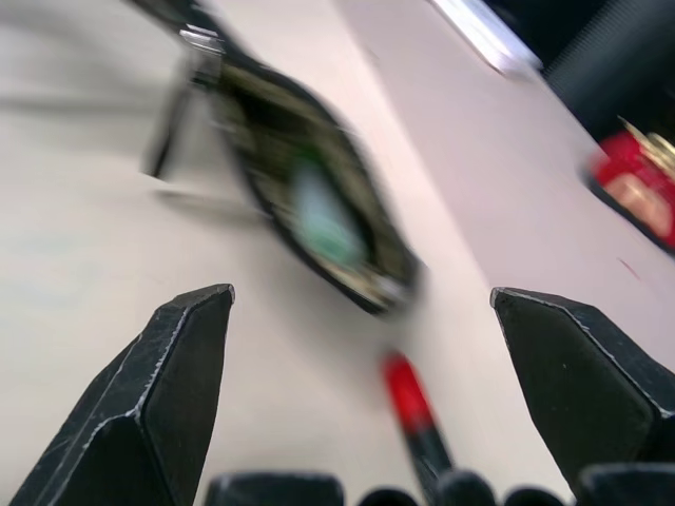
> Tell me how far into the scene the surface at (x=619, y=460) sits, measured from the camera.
I'd estimate 0.063 metres.
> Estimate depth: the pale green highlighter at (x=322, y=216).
Around 0.198 metres.
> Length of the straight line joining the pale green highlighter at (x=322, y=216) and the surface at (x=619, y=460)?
That's roughly 0.152 metres.
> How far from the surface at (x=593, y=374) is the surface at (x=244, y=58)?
0.174 metres
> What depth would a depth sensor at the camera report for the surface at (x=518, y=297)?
Maybe 0.093 metres.
